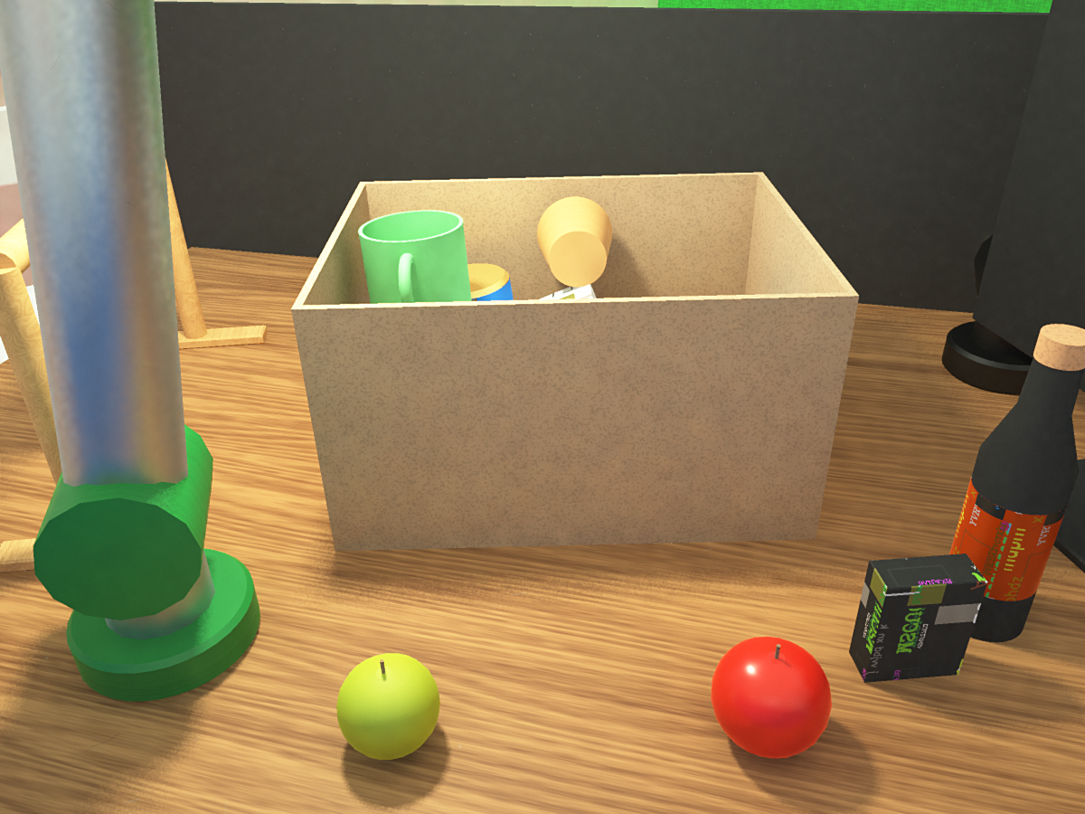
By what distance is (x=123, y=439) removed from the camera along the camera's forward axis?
532 millimetres

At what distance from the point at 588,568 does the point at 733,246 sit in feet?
1.285

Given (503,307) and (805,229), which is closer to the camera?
(503,307)

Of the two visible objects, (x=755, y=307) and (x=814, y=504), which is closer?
(x=755, y=307)

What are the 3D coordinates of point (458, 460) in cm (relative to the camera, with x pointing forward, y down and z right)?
(69.4, 4.2, -6.5)

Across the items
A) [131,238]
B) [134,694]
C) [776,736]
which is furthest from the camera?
[134,694]

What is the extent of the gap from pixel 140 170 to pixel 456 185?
43.7 centimetres

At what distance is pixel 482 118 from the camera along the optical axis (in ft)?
3.735

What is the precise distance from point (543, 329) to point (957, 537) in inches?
12.97

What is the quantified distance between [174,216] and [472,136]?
1.266 ft

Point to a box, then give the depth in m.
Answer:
(916, 617), 0.579 m

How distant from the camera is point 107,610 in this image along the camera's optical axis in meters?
0.571

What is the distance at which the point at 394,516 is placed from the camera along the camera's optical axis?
0.721 metres

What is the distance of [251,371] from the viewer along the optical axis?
1011 mm

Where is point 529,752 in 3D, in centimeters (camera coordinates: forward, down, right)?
(56.6, 22.0, -0.8)

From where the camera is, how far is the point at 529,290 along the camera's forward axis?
93.8cm

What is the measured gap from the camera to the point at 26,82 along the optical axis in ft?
1.421

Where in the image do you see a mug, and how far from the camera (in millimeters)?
(415, 260), 730 millimeters

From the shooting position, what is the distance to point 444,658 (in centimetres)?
63.5
